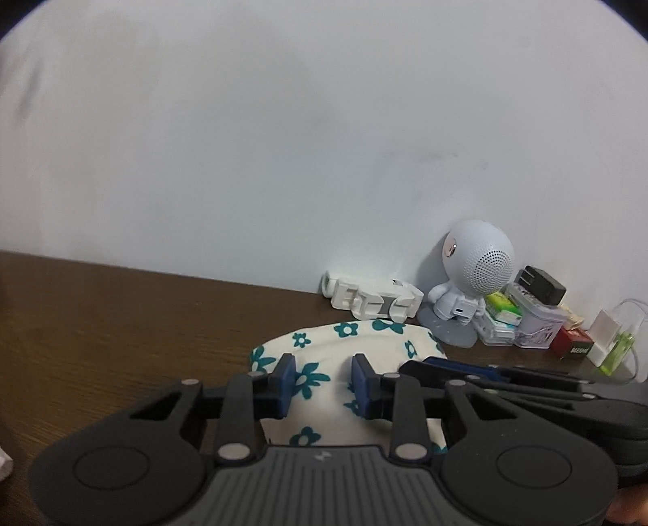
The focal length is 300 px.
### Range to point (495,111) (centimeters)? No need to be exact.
23 centimeters or so.

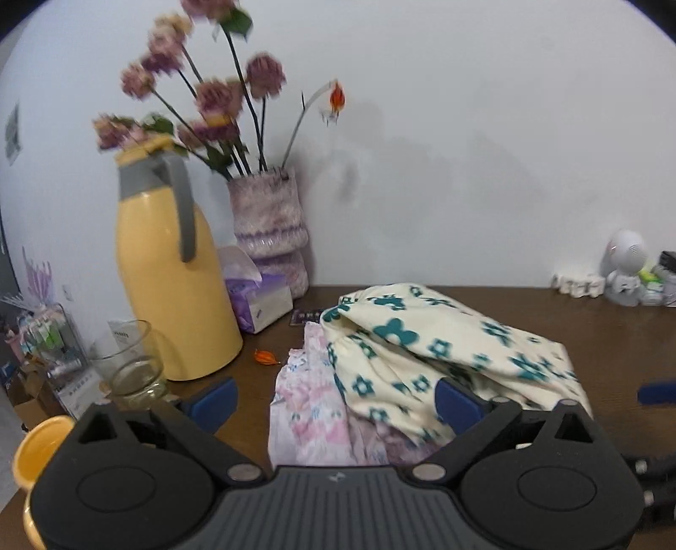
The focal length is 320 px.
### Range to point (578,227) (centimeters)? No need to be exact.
43 centimeters or so.

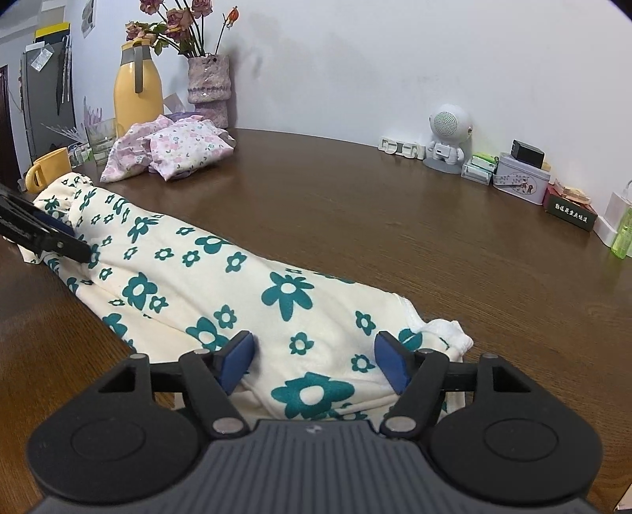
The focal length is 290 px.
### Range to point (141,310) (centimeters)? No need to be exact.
17 centimeters or so.

